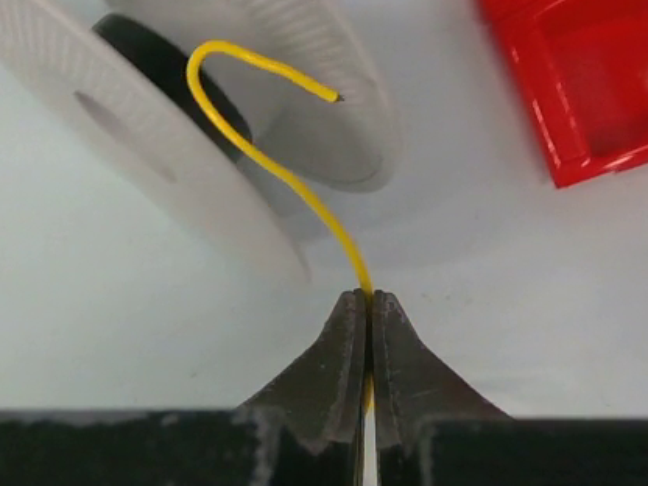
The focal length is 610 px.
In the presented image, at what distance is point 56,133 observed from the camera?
1.183 ft

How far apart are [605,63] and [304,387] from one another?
0.45 metres

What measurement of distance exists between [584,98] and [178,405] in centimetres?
35.1

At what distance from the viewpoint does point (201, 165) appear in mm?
220

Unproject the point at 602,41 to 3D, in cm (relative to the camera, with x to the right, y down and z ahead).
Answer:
(21.2, -15.4, 44.6)

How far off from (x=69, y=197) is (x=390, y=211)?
0.628 feet

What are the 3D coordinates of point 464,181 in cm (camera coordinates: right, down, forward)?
(9.6, -4.2, 40.9)

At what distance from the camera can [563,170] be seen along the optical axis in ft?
1.28

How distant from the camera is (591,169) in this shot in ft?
1.24

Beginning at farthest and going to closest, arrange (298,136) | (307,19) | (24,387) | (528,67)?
(528,67) > (24,387) > (298,136) > (307,19)

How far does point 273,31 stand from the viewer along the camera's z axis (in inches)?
9.46

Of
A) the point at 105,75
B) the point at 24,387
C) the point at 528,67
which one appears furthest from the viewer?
the point at 528,67

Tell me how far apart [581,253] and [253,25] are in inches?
11.49

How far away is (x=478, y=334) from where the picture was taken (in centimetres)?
39.7

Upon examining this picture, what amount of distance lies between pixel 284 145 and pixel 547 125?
18.3cm

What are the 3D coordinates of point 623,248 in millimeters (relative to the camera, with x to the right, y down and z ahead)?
(220, 4, 429)

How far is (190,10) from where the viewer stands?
250mm

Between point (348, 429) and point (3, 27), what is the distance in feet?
0.68

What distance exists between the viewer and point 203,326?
0.36 m

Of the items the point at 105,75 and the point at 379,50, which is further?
the point at 379,50

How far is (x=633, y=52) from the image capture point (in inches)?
17.76

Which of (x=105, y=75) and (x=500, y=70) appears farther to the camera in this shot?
(x=500, y=70)

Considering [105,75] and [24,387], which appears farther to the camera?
[24,387]
